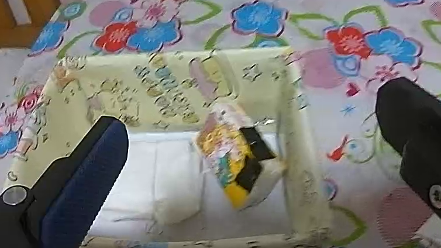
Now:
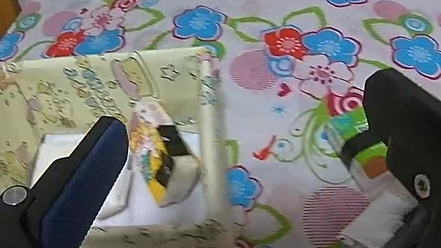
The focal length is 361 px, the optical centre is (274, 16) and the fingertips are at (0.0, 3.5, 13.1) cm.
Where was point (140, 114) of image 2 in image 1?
[219, 115]
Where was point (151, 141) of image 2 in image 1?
[231, 144]
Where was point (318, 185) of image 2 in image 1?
[391, 186]
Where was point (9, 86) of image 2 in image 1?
[69, 83]
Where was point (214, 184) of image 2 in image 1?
[319, 190]
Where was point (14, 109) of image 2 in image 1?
[74, 108]
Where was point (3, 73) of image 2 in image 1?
[63, 70]
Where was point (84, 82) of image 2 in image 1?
[156, 80]
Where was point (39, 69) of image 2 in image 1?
[106, 66]
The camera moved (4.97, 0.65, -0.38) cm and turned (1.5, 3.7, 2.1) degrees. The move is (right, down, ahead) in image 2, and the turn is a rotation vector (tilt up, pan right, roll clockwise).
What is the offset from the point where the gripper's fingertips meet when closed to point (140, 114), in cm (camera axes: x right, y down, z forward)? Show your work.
Same point in image 1: (219, 115)
Lens distortion: too large to triangulate
Depth ≈ 26.5 cm
Right of the camera ≈ -10.6 cm
Down from the camera ≈ 7.7 cm
From the fingertips = (right, down, depth) - fingertips = (-10.6, 7.7, 26.5) - (0.0, 3.5, 13.1) = (-10.6, 4.2, 13.4) cm
Would the fingertips close on that exact spot? no
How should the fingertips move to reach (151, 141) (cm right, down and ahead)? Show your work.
Same point in image 1: (231, 144)
Lens distortion: too large to triangulate
Depth ≈ 25.3 cm
Right of the camera ≈ -9.4 cm
Down from the camera ≈ 9.6 cm
From the fingertips = (right, down, depth) - fingertips = (-9.4, 9.6, 25.3) - (0.0, 3.5, 13.1) = (-9.4, 6.1, 12.2) cm
Would the fingertips close on that exact spot? no
